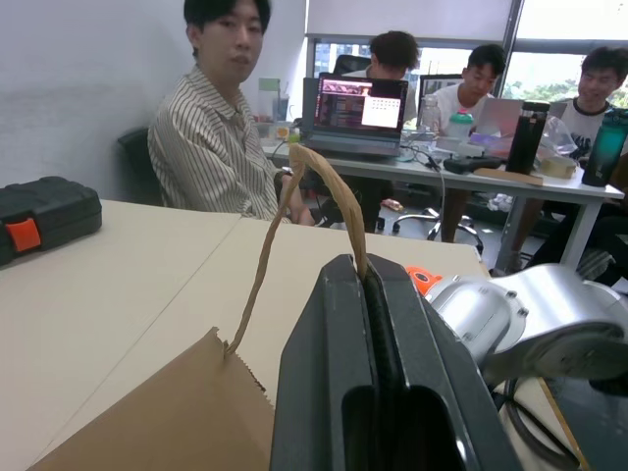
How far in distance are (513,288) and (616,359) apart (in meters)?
0.068

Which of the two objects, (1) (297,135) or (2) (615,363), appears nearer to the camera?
(2) (615,363)

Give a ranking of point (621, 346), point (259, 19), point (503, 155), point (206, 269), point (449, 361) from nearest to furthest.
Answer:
point (449, 361) → point (621, 346) → point (206, 269) → point (259, 19) → point (503, 155)

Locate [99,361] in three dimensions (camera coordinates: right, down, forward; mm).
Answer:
(-222, 136, 408)

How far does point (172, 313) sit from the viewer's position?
48.7 centimetres

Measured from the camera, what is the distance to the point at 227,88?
1.091 meters

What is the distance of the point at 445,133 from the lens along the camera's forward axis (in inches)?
61.06

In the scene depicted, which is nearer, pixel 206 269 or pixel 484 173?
pixel 206 269

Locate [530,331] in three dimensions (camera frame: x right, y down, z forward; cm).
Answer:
(12.5, 5.6, 21.8)

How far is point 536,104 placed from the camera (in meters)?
1.134

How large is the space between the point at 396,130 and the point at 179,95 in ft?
2.461

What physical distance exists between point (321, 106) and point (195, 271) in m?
1.058

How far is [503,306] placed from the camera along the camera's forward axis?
9.00 inches

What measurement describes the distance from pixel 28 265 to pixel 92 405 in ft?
1.052

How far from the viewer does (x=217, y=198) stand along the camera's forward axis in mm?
1087

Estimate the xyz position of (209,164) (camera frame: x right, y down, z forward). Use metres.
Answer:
(-0.278, -0.191, 1.072)

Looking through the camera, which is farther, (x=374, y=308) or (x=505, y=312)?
(x=505, y=312)

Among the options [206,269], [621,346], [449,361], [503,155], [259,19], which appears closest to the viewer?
[449,361]

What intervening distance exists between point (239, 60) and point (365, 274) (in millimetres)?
1044

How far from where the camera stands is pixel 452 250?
0.672m

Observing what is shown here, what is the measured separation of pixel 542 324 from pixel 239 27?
3.167 ft

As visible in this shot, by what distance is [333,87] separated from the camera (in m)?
1.437

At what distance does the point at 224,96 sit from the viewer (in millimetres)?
1125
